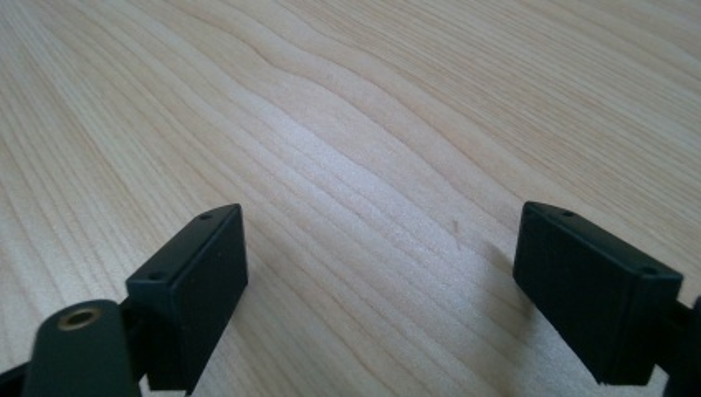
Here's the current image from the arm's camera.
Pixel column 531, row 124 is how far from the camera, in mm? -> Approximately 130 millimetres.
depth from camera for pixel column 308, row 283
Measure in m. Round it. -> 0.10 metres.
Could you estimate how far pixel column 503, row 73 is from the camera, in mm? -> Maybe 143 millimetres.
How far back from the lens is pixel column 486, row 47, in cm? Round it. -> Pixel column 486, row 47 sits about 15 centimetres away.
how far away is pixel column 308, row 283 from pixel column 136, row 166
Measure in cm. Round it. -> 7 centimetres or so.
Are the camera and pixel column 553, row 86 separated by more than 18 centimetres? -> no
